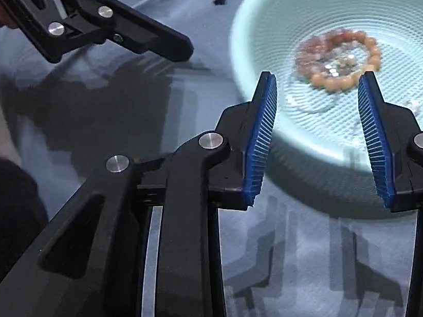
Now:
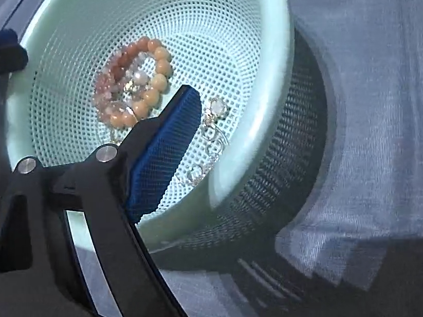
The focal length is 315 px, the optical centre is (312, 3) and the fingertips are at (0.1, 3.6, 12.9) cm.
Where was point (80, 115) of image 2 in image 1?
[281, 58]
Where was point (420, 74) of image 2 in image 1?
out of view
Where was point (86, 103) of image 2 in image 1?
[291, 52]
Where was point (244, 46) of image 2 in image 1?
out of view
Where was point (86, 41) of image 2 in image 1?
[303, 9]
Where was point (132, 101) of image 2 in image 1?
[339, 73]
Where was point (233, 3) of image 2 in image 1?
out of view
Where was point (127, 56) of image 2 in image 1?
[343, 38]
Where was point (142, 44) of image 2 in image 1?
[359, 36]
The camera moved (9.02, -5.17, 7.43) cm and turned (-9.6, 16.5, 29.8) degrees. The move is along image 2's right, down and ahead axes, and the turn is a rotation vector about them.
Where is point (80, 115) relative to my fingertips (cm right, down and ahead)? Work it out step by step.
In image 1: (281, 58)
Lens distortion: too large to triangulate
Depth by eye ~ 17.2 cm
Right of the camera ~ -16.9 cm
Down from the camera ~ 8.2 cm
From the fingertips = (right, down, depth) - fingertips = (-16.9, 8.2, 17.2) - (0.1, 3.6, 12.9) = (-17.0, 4.6, 4.3) cm
Between the fingers? no
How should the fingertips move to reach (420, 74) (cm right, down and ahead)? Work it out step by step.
In image 1: out of view, so can't triangulate
Depth by eye ~ 17.0 cm
Right of the camera ~ 6.2 cm
Down from the camera ~ 4.1 cm
From the fingertips = (right, down, depth) - fingertips = (6.2, 4.1, 17.0) - (0.1, 3.6, 12.9) = (6.1, 0.5, 4.1) cm
Between the fingers? no
